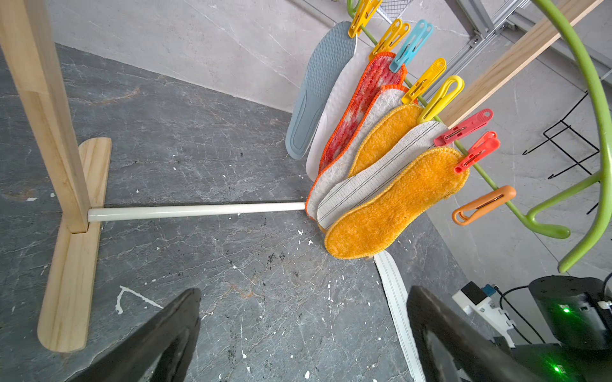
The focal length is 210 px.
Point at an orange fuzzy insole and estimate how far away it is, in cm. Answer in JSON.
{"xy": [398, 122], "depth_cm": 27.3}
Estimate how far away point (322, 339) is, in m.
0.29
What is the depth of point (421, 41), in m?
0.26
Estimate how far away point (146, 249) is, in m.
0.25
